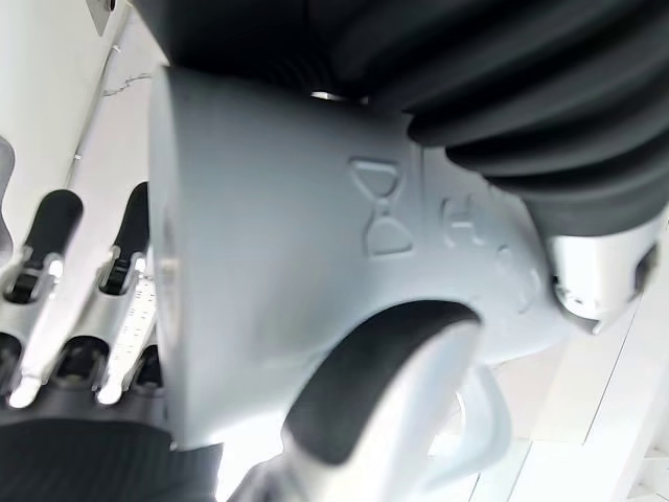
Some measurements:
The depth at the surface at column 612, row 237 is 7 cm.
By my estimate, the surface at column 188, row 459 is 7 cm from the camera.
The distance from the camera to the surface at column 46, row 386 is 7 cm.
Seen from the camera, the surface at column 429, row 404 lies at a depth of 6 cm.
